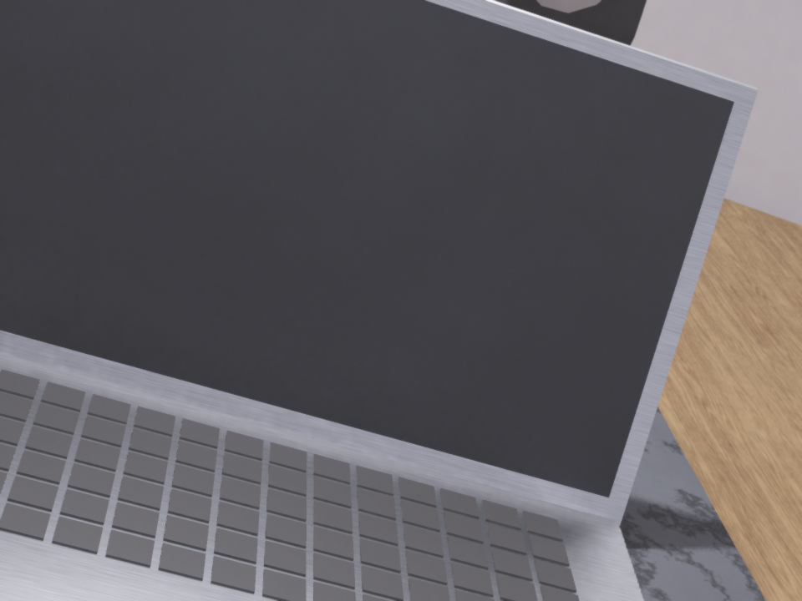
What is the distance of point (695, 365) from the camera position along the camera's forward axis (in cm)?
311.4

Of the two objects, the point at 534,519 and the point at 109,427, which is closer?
the point at 109,427

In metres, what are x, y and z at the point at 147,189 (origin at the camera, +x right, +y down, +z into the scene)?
(-0.106, -0.046, 0.654)

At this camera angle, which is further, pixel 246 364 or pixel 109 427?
pixel 246 364

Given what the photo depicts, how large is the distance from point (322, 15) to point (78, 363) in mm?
178

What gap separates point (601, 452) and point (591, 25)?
32.6 cm

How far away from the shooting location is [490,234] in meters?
0.678

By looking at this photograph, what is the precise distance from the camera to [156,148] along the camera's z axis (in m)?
0.653

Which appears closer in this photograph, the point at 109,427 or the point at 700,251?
the point at 109,427

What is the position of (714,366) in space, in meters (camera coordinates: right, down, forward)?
(0.628, 0.131, 3.146)

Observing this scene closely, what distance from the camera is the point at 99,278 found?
25.80 inches

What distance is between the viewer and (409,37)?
2.177 feet

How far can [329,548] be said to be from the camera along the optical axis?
0.599m

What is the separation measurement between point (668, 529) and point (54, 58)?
35.2 centimetres

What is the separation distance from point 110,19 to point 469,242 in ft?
0.581

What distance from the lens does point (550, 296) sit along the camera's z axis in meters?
0.685

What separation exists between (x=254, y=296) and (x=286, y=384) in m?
0.040

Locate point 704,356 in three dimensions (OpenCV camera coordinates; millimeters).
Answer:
(614, 114, 3174)

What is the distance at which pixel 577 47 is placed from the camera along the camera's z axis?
0.675m

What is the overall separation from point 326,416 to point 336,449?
0.048ft

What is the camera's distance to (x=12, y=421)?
1.988 ft
